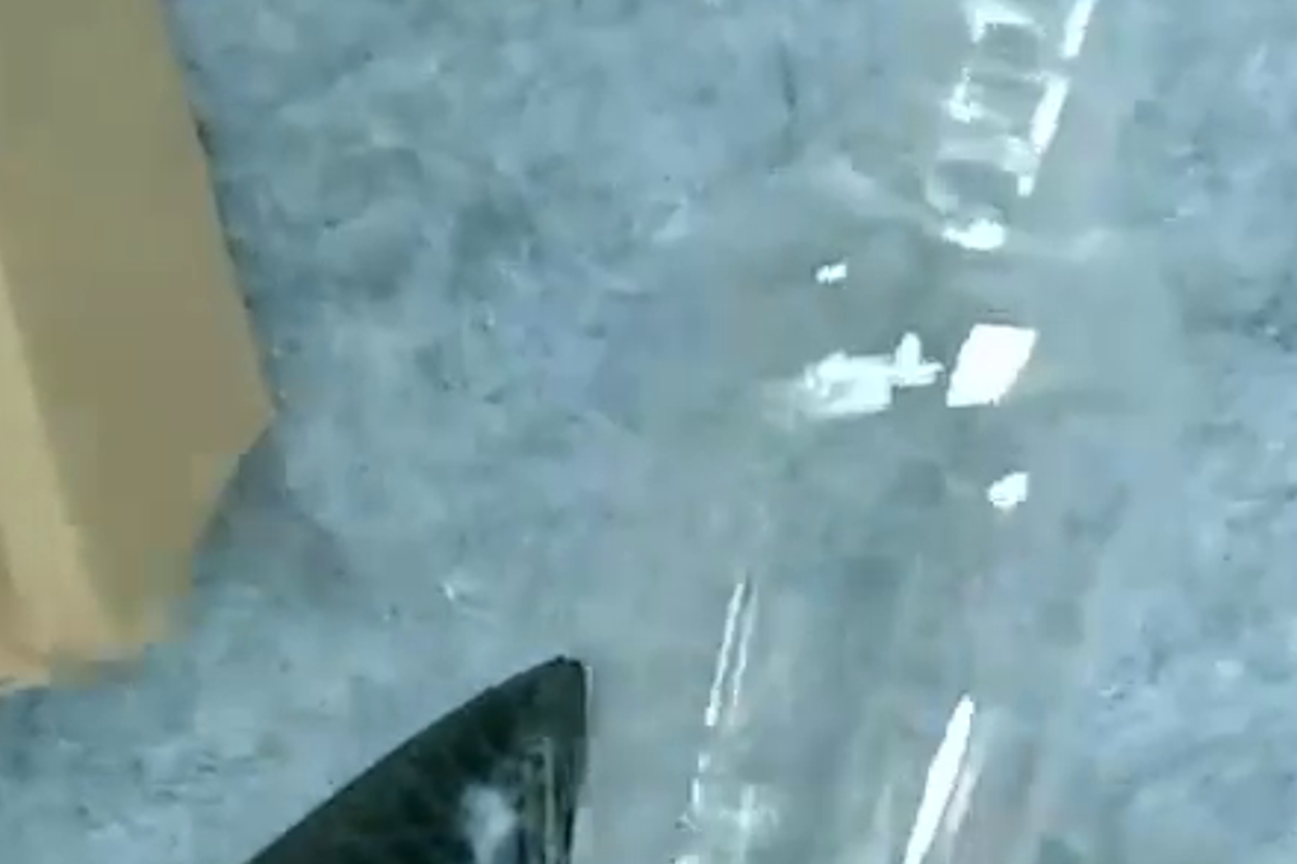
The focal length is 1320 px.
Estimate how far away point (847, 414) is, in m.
0.126
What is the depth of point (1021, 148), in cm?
11.5
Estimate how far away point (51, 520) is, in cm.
8.5
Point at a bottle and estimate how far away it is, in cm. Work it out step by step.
Pixel: (909, 446)
Endpoints: (635, 529), (1104, 619)
Apparent size = √((1104 - 635)² + (619 - 529)²) = 478 px
True size ≈ 4.9 cm
Distance = focal length · true size / apparent size = 1320 · 4.9 / 478 = 13.5 cm
